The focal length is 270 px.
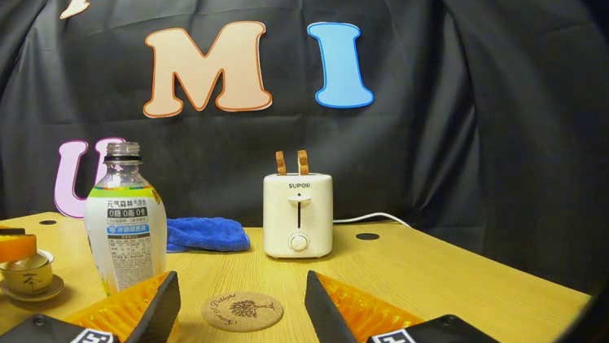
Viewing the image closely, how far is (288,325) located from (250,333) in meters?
0.043

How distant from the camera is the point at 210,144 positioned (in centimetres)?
69.8

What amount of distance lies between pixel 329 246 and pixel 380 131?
1.276 ft

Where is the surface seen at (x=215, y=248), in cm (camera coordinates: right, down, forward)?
(-17.3, 18.0, 48.6)

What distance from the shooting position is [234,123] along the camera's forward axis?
0.697 m

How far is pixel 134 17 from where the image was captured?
67.4 centimetres

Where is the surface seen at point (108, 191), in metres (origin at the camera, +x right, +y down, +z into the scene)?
(-0.129, 0.017, 0.139)

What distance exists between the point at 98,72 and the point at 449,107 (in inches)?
46.56

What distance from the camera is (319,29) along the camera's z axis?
68.5 cm

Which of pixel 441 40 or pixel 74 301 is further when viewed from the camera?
pixel 441 40

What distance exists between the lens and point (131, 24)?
0.673 meters

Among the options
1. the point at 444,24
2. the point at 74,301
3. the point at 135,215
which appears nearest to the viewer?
the point at 135,215

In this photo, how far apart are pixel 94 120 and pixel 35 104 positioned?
0.469m

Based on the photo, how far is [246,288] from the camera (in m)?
0.332

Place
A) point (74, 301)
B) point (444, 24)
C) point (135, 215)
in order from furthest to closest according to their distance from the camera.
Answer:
point (444, 24) > point (74, 301) > point (135, 215)

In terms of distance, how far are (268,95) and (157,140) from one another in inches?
14.40

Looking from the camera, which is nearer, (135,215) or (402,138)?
(135,215)

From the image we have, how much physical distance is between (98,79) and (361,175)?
96.5cm

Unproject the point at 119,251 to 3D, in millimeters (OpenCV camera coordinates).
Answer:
(-118, 63, 133)

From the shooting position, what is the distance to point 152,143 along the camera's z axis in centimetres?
68.8

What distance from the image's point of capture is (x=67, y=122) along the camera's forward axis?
66.2 cm

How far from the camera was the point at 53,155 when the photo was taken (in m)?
0.657

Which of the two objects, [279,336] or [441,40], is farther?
[441,40]
